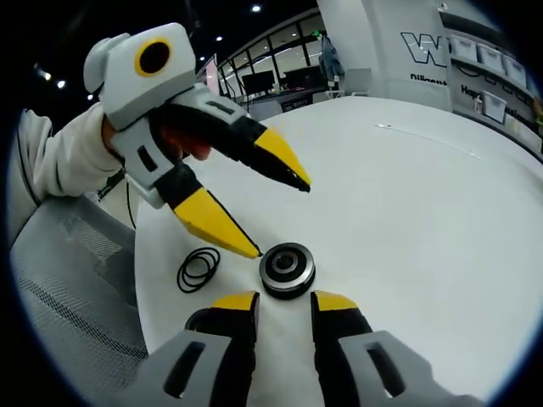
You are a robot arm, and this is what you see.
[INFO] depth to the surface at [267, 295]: 5.1 inches
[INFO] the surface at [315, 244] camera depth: 6.2 inches
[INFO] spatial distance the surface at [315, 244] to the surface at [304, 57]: 163.8 inches
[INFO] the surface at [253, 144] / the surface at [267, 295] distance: 4.4 inches
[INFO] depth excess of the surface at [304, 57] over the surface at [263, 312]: 104.1 inches
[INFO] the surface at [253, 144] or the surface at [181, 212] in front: the surface at [181, 212]
